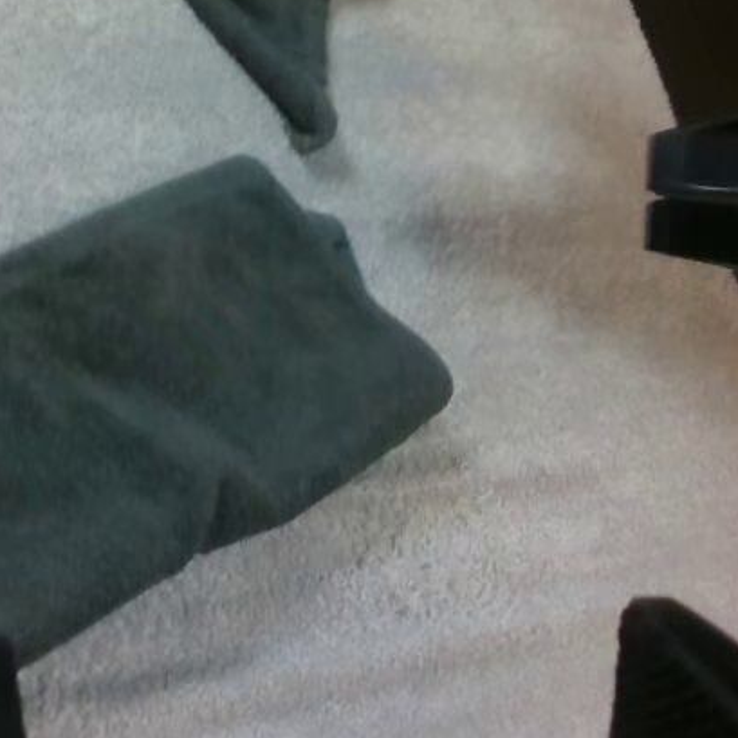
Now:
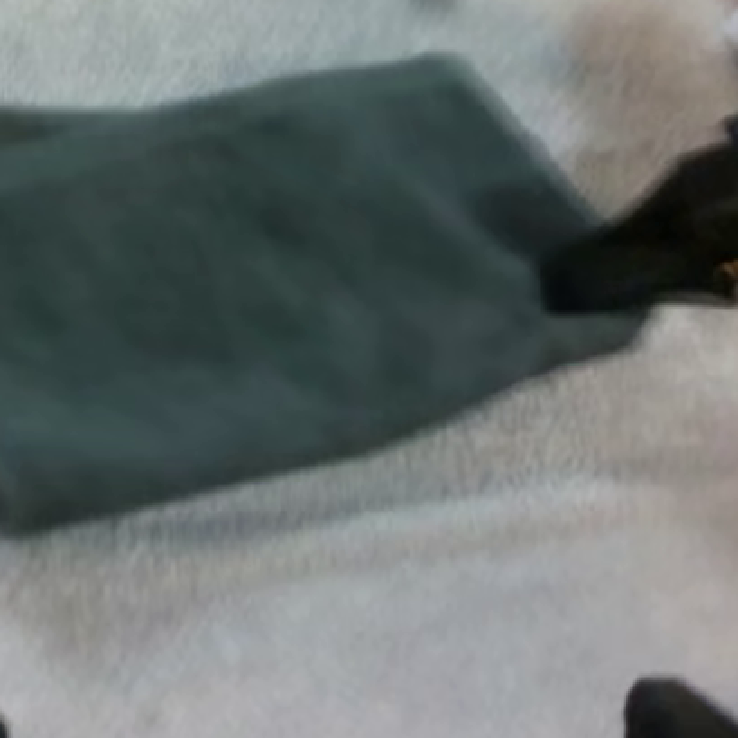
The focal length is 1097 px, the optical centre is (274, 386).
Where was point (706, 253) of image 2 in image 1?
moved
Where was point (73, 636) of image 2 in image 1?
out of view
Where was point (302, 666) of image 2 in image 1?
out of view
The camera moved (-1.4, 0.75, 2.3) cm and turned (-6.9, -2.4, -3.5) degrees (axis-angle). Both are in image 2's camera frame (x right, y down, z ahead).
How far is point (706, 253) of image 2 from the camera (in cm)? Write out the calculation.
Same point in image 1: it moved, so can't triangulate
Depth by eye ≈ 37.2 cm
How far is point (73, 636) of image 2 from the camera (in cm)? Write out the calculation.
Same point in image 1: out of view, so can't triangulate
Depth by eye ≈ 33.3 cm
